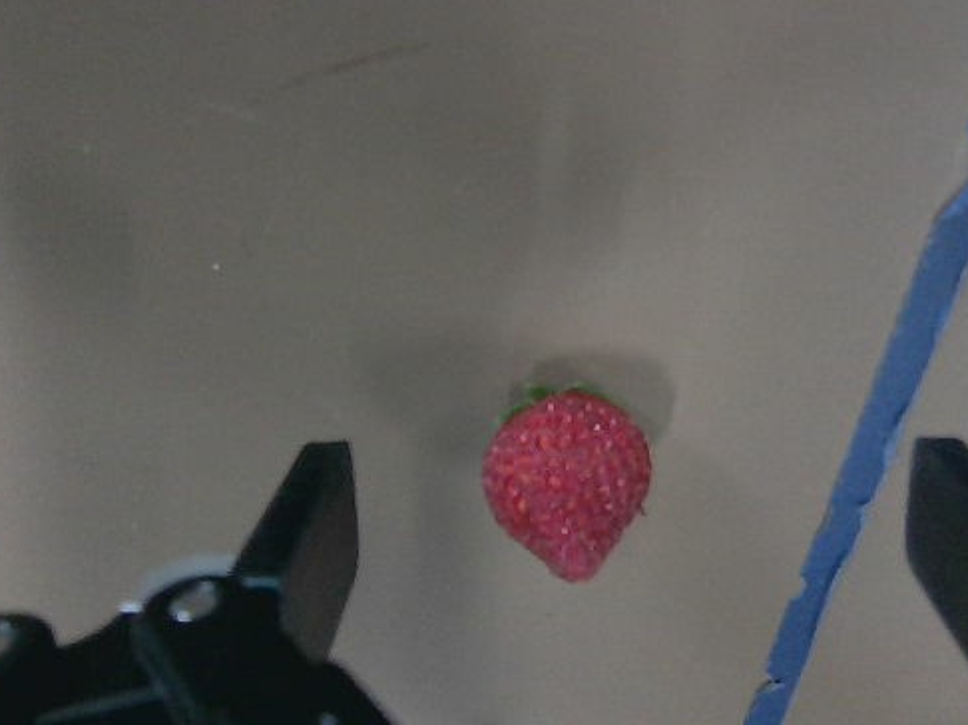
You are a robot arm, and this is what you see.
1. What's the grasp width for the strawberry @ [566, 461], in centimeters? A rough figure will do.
Roughly 3cm
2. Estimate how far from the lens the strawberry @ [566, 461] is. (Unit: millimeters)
Roughly 164mm
